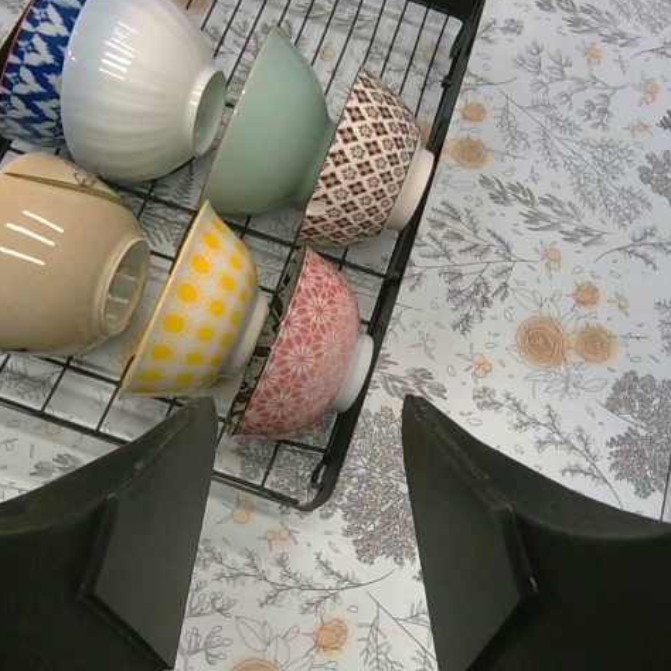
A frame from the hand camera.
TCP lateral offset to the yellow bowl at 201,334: 2 in to the left.
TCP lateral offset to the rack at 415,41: 3 in to the right.
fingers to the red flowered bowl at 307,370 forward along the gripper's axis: 3 in.
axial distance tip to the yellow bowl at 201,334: 4 in.
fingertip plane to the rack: 16 in.
